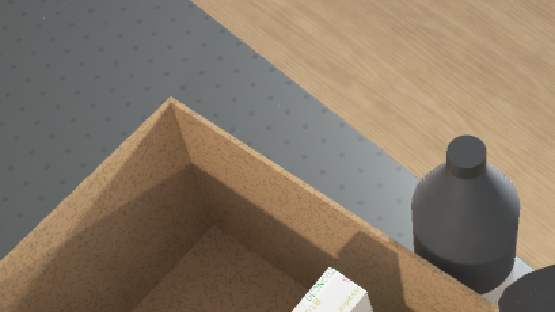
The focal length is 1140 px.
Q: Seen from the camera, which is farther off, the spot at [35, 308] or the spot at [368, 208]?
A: The spot at [368, 208]
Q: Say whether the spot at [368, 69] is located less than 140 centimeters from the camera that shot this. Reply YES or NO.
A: NO
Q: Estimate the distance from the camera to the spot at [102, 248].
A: 106.0 centimeters
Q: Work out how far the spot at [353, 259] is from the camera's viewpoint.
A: 100.1 centimeters
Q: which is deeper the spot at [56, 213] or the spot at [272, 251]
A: The spot at [272, 251]
